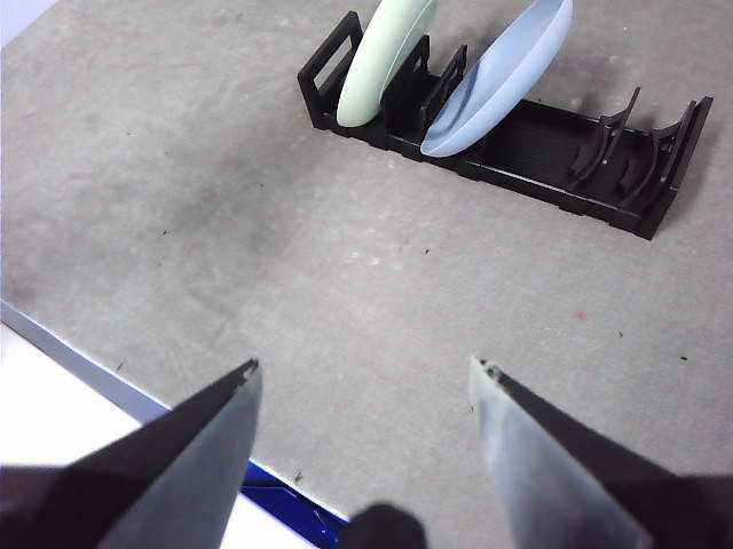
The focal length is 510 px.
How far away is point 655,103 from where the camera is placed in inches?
22.92

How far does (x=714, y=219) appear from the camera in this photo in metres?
0.506

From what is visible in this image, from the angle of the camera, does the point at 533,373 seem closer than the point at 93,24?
Yes

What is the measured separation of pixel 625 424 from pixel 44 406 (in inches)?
21.35

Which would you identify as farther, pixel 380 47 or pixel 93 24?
pixel 93 24

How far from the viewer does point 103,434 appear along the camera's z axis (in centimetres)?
49.3

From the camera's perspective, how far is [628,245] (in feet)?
1.658

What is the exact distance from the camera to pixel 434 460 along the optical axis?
0.437 meters

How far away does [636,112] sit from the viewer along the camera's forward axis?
58.0 cm

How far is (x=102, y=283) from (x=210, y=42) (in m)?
0.388

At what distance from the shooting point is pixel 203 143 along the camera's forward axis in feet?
2.132

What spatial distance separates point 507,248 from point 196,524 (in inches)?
18.34

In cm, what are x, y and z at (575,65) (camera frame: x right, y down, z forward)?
(24.1, -25.0, 62.5)

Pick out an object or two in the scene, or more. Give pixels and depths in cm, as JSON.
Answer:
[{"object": "pale green plate", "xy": [383, 47], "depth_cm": 49.1}, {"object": "black plate rack", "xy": [549, 144], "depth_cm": 56.7}, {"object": "blue plate", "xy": [505, 71], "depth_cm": 45.0}]

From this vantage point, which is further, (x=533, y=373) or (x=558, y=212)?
(x=558, y=212)

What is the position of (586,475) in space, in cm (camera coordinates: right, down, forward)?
(3.3, 3.2, 8.1)

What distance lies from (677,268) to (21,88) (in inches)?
34.82

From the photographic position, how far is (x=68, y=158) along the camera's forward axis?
671 millimetres
